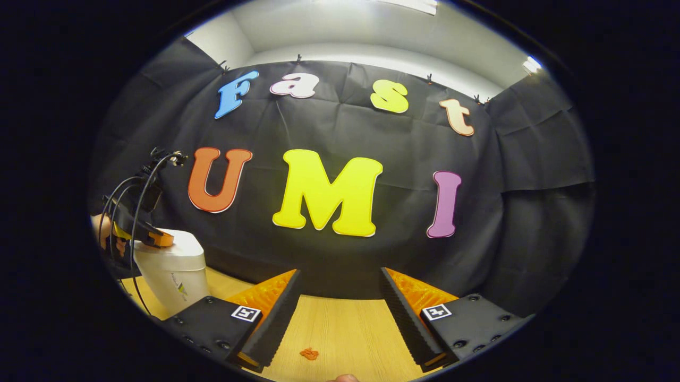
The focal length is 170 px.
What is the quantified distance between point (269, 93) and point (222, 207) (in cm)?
59.0

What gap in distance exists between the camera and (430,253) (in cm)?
60.0

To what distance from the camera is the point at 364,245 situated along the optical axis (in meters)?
0.58

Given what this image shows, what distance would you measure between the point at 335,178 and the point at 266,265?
45.5 cm

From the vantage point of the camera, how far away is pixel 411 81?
64.8 centimetres

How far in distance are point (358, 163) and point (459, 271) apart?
2.457 feet

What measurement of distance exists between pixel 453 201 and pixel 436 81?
0.81 m

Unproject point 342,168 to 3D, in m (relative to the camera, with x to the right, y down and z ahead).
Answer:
(0.003, -0.109, 0.586)

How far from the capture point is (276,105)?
1.885 ft

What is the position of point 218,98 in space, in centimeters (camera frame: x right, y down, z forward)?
(-63.6, -56.9, 54.3)

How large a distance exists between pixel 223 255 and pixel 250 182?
375mm

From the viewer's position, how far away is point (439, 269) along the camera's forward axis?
60.1cm

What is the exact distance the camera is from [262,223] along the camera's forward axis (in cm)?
54.7

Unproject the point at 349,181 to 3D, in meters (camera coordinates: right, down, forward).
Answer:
(0.027, -0.058, 0.583)

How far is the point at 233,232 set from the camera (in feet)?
1.76

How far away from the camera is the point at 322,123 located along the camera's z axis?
0.59 m

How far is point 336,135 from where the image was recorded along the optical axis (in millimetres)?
591

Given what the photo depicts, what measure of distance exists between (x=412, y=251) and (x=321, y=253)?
351 millimetres
